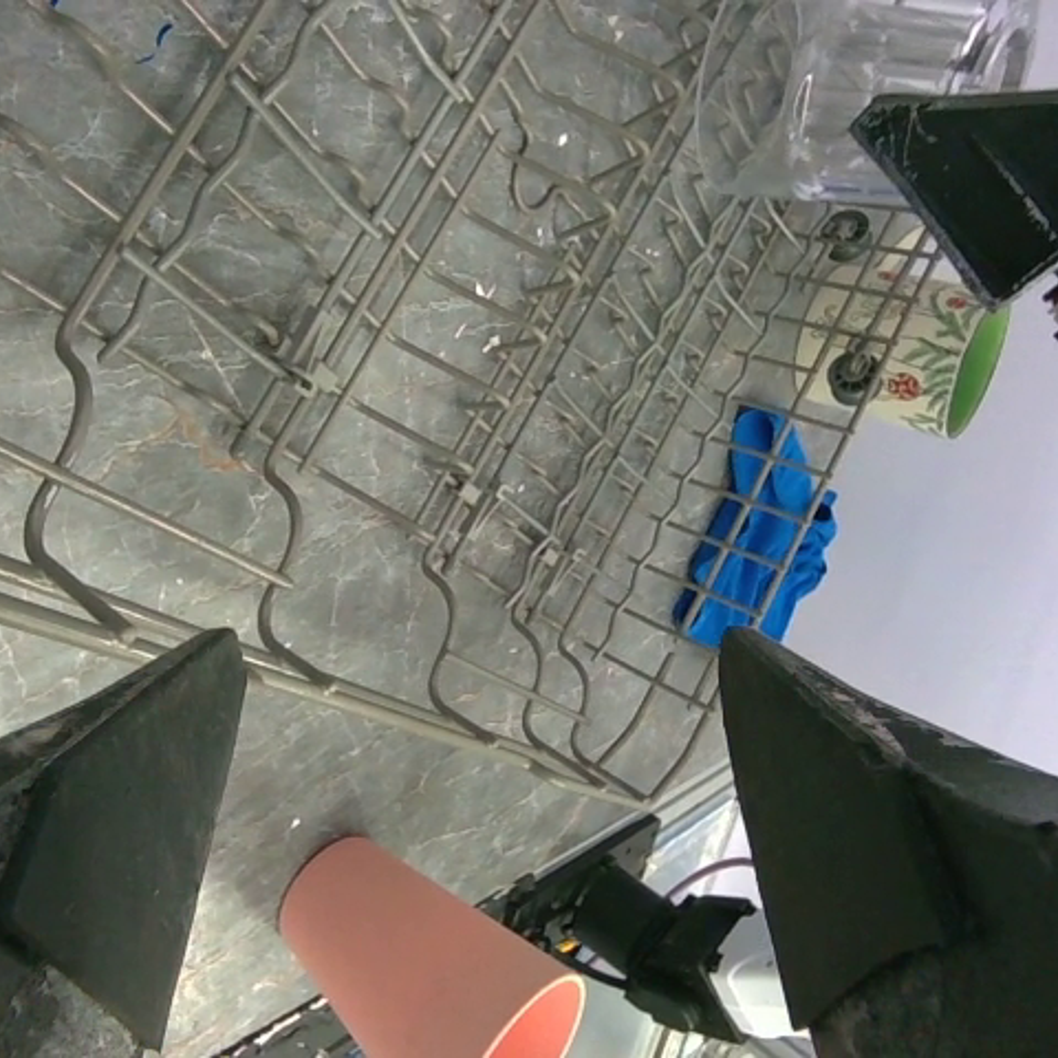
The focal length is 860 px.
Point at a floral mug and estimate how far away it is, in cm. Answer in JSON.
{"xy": [940, 340], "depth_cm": 55.6}
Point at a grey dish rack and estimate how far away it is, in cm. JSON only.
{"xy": [340, 331], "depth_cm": 30.1}
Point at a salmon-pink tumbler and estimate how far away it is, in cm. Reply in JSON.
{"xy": [424, 975], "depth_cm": 35.0}
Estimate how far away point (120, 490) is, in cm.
27.1
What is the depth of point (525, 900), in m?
0.591
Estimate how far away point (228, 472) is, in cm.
29.9
